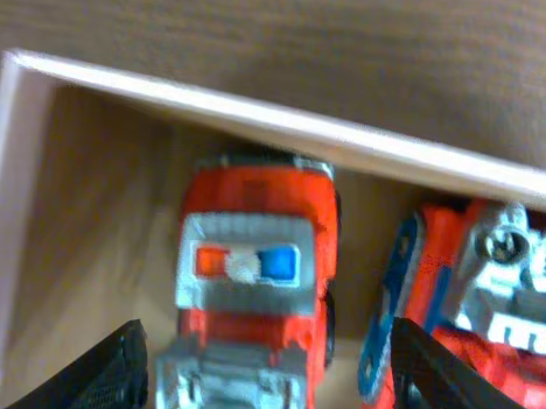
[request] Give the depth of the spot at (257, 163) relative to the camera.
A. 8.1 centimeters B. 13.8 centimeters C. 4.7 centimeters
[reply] B
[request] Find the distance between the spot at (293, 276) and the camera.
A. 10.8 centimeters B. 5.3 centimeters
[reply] A
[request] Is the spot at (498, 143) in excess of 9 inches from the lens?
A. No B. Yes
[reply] A
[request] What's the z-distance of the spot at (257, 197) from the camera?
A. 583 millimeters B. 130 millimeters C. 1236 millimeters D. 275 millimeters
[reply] B
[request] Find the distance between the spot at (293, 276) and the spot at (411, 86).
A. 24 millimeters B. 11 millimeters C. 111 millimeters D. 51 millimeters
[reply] C
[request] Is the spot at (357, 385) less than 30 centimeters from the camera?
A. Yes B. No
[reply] A
